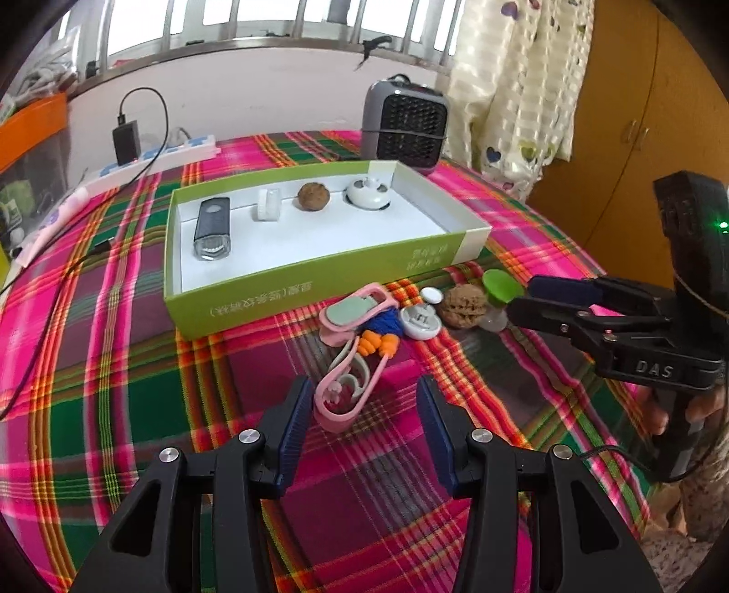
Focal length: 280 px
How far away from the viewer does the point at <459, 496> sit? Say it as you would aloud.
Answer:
sixty-four millimetres
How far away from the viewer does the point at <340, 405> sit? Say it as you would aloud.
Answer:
one hundred twenty-four millimetres
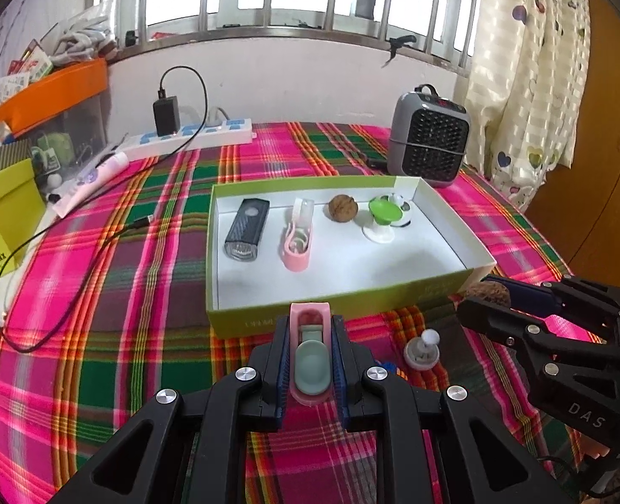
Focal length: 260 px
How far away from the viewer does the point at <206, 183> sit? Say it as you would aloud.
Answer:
three hundred five millimetres
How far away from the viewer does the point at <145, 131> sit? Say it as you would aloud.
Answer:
four hundred seventy-nine millimetres
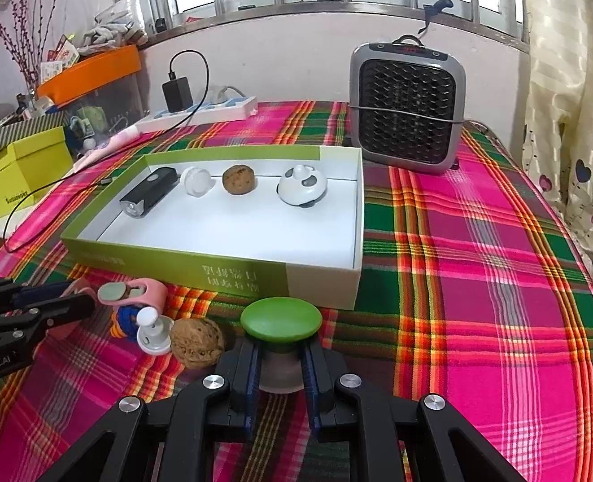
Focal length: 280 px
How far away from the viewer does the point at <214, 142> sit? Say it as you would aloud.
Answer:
three hundred fifty-eight millimetres
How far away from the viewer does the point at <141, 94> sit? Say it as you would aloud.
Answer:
five hundred ninety-one millimetres
